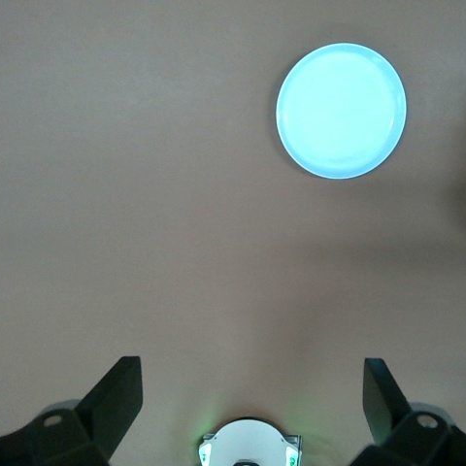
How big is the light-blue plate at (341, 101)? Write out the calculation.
Actual size ≈ 18.4 cm
Edges: (341, 44), (341, 178)
Size in pixels = 178 - 44 = 134 px
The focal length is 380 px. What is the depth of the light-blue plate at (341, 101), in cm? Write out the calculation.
Distance = focal length · actual size / size in pixels = 380 · 18.4 / 134 = 52.2 cm
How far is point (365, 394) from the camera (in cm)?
14.8
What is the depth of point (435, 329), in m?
0.655
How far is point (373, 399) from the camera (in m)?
0.137
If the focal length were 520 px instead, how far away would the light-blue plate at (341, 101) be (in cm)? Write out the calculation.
Distance = focal length · actual size / size in pixels = 520 · 18.4 / 134 = 71.4 cm
